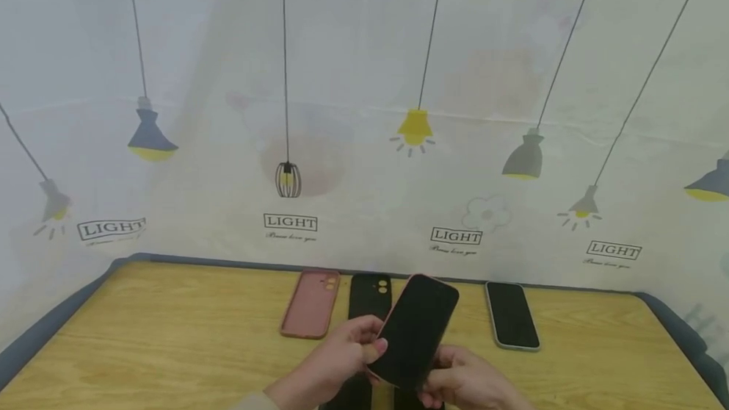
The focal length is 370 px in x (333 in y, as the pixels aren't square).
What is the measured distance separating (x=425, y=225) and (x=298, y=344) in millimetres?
292

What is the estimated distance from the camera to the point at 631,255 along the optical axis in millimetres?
639

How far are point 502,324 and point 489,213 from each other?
258mm

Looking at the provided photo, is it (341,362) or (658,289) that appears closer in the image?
(341,362)

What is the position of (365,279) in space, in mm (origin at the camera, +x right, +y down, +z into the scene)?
(3, 155, 695)

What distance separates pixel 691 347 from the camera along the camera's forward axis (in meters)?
0.59

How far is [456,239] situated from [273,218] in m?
0.33

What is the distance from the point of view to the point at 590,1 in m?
0.44

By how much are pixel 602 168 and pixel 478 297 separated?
1.073ft

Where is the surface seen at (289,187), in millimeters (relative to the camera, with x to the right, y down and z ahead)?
(-121, -32, 617)

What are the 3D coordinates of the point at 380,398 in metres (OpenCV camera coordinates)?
(0.022, 0.286, 0.498)

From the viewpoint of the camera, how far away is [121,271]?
0.70m

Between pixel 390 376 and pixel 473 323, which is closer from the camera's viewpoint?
pixel 473 323

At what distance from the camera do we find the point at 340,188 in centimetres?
61.7

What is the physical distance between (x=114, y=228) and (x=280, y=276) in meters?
0.28

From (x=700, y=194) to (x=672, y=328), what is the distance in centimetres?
27.6

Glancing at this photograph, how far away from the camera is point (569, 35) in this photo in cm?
46.4

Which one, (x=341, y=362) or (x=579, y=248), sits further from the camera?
(x=579, y=248)

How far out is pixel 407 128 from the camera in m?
0.55

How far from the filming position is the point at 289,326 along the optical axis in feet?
1.97

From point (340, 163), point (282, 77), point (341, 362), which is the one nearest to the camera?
point (341, 362)

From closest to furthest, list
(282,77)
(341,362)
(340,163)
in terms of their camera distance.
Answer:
(341,362) → (282,77) → (340,163)

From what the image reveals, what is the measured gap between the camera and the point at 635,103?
497 millimetres
